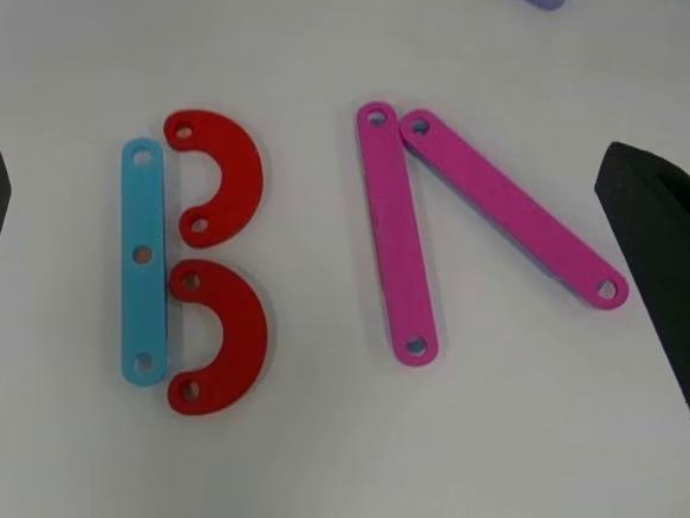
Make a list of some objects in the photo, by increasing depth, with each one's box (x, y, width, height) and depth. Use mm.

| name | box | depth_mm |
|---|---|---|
| red curved plastic piece | [168, 259, 100, 156] | 341 |
| pink plastic strip | [356, 103, 82, 264] | 343 |
| blue plastic strip | [121, 137, 47, 250] | 344 |
| pink plastic strip | [399, 109, 230, 201] | 360 |
| red curved plastic piece | [164, 110, 99, 138] | 369 |

